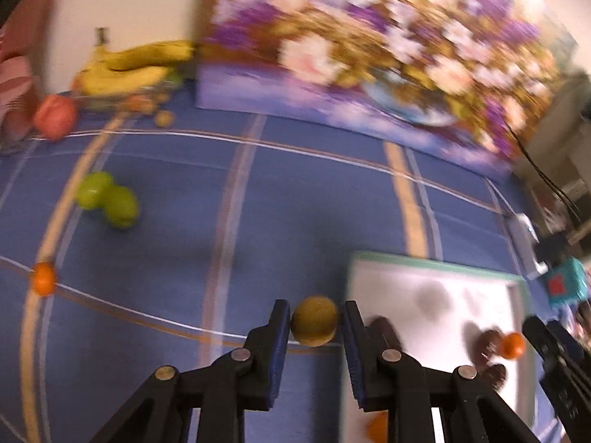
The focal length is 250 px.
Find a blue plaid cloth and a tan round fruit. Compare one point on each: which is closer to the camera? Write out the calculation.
Blue plaid cloth: pixel (234, 198), depth ≈ 25.7 cm
Tan round fruit: pixel (313, 320), depth ≈ 11.4 cm
Depths: 11.4 < 25.7
Closer: tan round fruit
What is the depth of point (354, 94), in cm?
31.2
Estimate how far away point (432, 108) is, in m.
0.32
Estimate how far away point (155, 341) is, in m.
0.18
